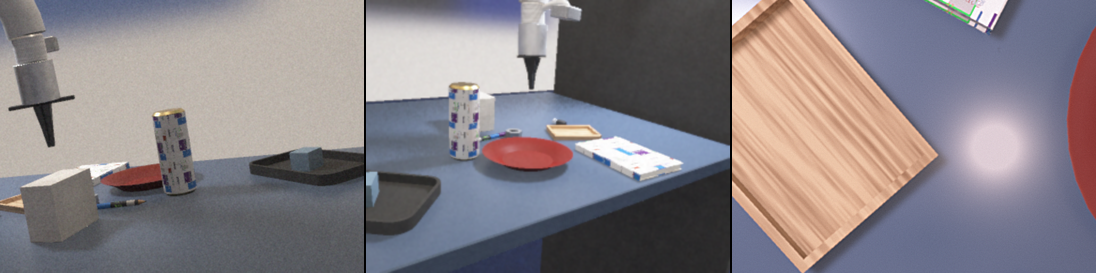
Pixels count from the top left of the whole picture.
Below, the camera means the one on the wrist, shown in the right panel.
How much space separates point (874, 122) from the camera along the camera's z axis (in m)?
0.25

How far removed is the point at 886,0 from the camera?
0.26 meters

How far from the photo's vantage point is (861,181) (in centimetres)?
25.0

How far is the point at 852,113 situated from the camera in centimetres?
25.2

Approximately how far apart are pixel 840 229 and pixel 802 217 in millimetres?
22

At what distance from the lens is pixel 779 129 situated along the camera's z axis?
0.25m

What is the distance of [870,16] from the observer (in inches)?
10.08

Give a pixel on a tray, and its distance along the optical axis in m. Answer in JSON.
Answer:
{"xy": [792, 127], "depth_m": 0.252}

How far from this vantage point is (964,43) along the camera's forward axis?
0.25 metres

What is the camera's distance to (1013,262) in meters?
0.25

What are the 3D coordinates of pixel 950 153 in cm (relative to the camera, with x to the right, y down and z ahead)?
(1.8, 0.9, 25.2)

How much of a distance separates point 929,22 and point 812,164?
9.2 centimetres

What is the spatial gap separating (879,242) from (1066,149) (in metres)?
0.11

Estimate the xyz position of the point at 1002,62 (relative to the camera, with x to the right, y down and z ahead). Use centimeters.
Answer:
(4.5, -3.7, 25.3)
